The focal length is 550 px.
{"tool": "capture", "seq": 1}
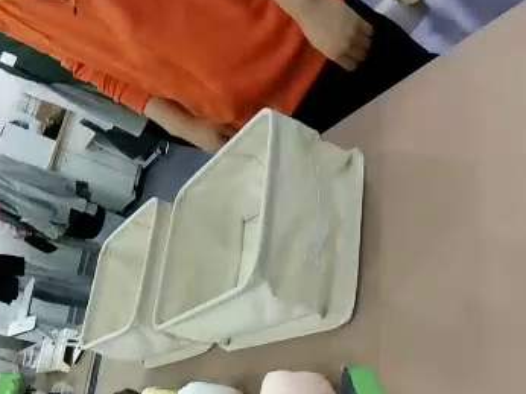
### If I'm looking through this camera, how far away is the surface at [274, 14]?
34.4in

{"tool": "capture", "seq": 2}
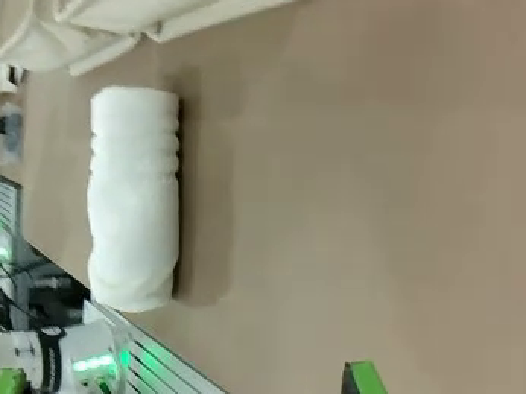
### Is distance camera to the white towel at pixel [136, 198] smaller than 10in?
no

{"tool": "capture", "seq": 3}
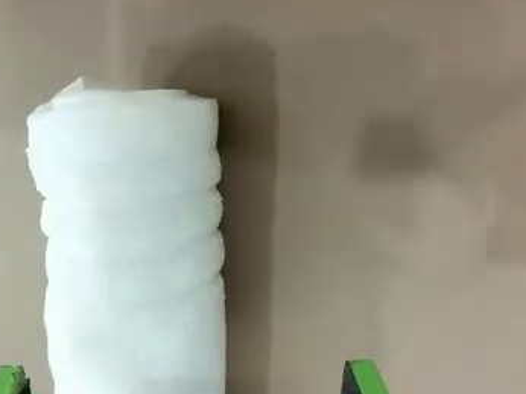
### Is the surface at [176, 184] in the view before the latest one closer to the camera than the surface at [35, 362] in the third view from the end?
yes

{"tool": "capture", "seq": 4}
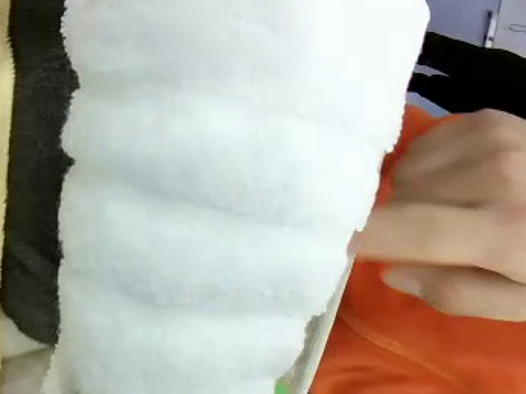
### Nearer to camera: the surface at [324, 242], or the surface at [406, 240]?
the surface at [324, 242]

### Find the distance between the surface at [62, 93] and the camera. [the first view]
87.9in

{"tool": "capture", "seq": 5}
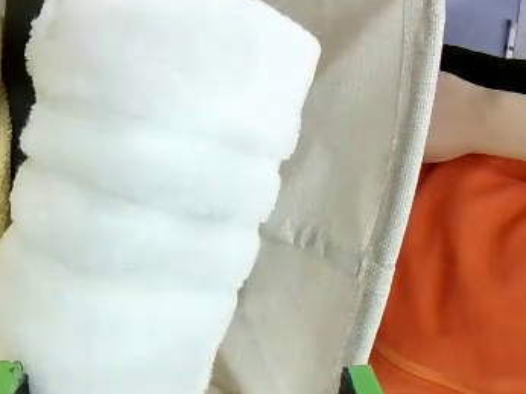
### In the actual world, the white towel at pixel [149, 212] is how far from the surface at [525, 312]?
16.7in

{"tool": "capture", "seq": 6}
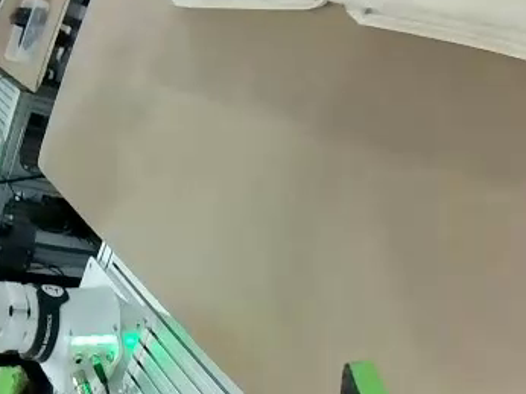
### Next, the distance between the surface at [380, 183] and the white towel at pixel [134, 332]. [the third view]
4.6in

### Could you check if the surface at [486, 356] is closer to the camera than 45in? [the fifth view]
yes

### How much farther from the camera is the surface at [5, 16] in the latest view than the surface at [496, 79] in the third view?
77.1in

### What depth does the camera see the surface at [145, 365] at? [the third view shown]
8.5in

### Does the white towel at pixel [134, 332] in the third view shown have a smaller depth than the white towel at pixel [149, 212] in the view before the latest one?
no

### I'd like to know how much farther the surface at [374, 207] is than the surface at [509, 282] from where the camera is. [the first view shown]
7.5in

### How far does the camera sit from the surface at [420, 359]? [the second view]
11.7in

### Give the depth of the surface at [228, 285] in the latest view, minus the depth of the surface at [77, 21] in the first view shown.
-14.6in

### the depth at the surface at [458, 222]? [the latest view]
13.4in

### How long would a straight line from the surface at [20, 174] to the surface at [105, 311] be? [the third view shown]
7.4in

